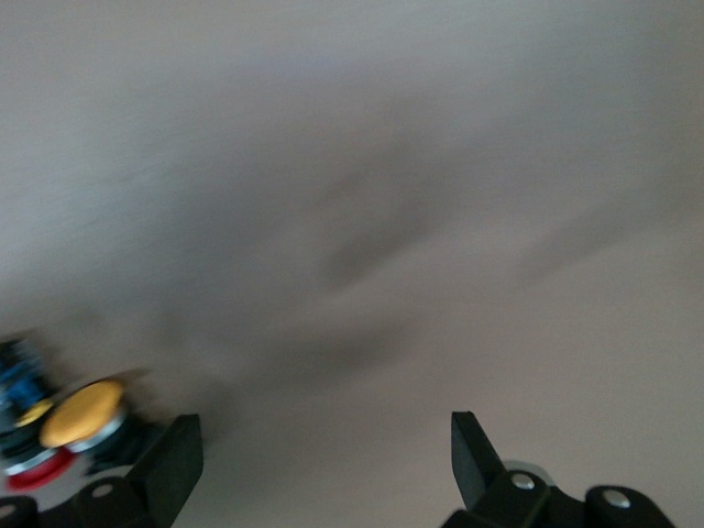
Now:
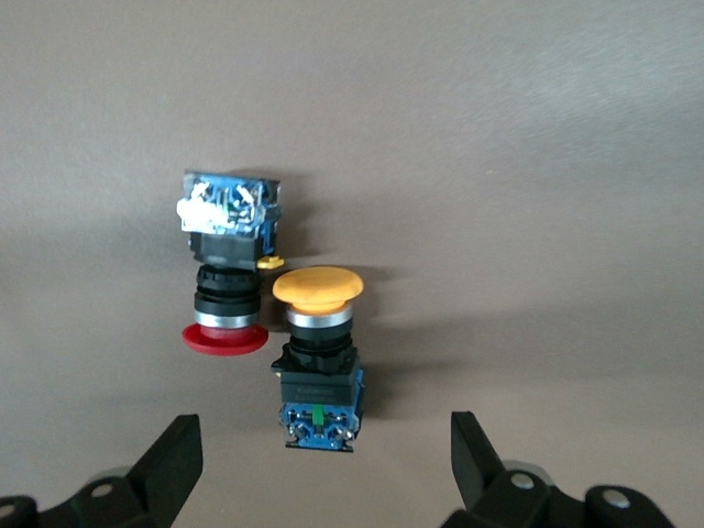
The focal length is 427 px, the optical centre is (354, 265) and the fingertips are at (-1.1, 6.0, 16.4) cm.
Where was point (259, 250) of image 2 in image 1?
[16, 412]
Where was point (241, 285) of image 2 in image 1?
[24, 436]
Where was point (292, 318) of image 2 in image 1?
[70, 448]
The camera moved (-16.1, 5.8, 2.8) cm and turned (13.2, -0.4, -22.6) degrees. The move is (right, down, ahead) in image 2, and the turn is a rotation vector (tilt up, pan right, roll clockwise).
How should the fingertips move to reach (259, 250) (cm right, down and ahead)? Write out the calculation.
Match in image 1: (16, 412)
Lens distortion: small
Without the rotation = (16, 412) rotated by (-13.2, 0.4, 22.6) degrees = (-56, 371)
Shift in x = -56 - 259 = -315 px
Pixels from centre = -56 - 354 = -410 px
Depth = (focal length × move right - pixels from centre × move ahead) / shift = (427 × (-16.1) - (-410) × 2.8) / (-315) = (-6874.7 - (-1148)) / (-315) = -5726.7 / (-315) = 18.2 cm
Right of the camera = (x - centre x) × depth / focal length = (259 - 354) × 18.2 / 427 = -4.0 cm
Down from the camera = (y - centre y) × depth / focal length = (250 - 265) × 18.2 / 427 = -0.6 cm
Offset = (right, down, depth) - fingertips = (-4.0, -0.6, 18.2) - (-1.1, 6.0, 16.4) = (-2.9, -6.6, 1.8) cm
Would closing now pinch that exact spot? no
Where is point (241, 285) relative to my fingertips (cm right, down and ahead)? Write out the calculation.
Match in image 1: (24, 436)
Lens distortion: small
Without the rotation = (24, 436) rotated by (-13.2, 0.4, 22.6) degrees = (-63, 399)
Shift in x = -63 - 241 = -304 px
Pixels from centre = -63 - 354 = -417 px
Depth = (focal length × move right - pixels from centre × move ahead) / shift = (427 × (-16.1) - (-417) × 2.8) / (-304) = (-6874.7 - (-1167.6)) / (-304) = -5707.1 / (-304) = 18.8 cm
Right of the camera = (x - centre x) × depth / focal length = (241 - 354) × 18.8 / 427 = -5.0 cm
Down from the camera = (y - centre y) × depth / focal length = (285 - 265) × 18.8 / 427 = 0.9 cm
Offset = (right, down, depth) - fingertips = (-5.0, 0.9, 18.8) - (-1.1, 6.0, 16.4) = (-3.9, -5.1, 2.4) cm
Would closing now pinch that exact spot? no
